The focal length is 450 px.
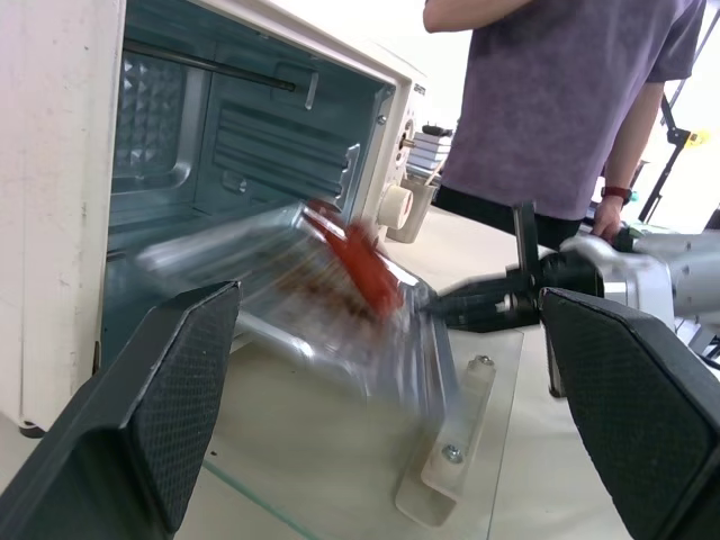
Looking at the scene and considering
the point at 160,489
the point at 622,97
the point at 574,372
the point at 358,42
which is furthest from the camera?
the point at 622,97

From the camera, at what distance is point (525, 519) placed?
229 millimetres

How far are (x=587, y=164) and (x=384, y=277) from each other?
0.754m

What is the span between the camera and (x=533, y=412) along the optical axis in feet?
1.018

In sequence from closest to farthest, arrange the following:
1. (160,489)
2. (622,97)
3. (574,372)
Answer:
(160,489)
(574,372)
(622,97)

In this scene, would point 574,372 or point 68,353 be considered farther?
point 68,353

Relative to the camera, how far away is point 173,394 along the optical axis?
0.067 m

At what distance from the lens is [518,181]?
912 millimetres

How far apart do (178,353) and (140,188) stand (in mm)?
368

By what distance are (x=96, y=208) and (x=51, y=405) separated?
91 millimetres

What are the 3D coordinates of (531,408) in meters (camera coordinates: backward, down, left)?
(-0.313, 0.098, -0.122)

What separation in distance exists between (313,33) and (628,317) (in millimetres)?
206

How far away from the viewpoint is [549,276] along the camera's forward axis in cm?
28.1

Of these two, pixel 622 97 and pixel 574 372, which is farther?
pixel 622 97

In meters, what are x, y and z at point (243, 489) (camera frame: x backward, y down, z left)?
(-0.200, 0.100, 0.053)

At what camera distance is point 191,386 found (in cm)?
7.3

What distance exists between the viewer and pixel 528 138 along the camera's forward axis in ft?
2.929

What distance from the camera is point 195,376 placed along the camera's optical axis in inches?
2.93

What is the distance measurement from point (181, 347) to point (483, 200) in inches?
36.45

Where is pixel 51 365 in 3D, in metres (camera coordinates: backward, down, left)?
(-0.169, 0.036, 0.119)

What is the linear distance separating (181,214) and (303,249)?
140 millimetres

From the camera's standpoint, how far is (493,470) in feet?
0.827

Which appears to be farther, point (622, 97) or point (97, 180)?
point (622, 97)
